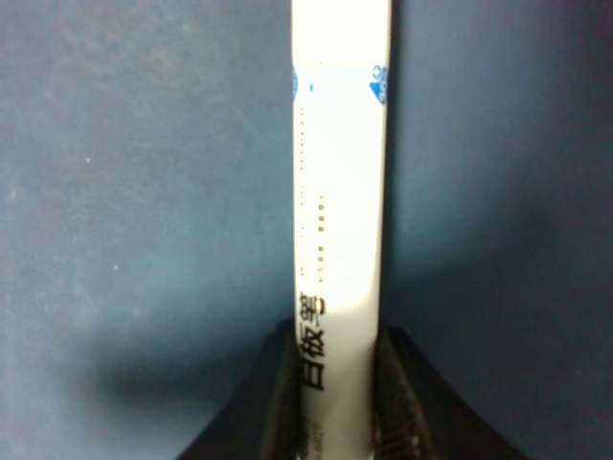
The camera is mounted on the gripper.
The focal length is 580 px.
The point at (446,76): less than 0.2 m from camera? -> yep
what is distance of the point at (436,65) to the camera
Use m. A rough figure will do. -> 0.11 m
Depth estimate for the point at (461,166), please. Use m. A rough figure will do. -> 0.11 m
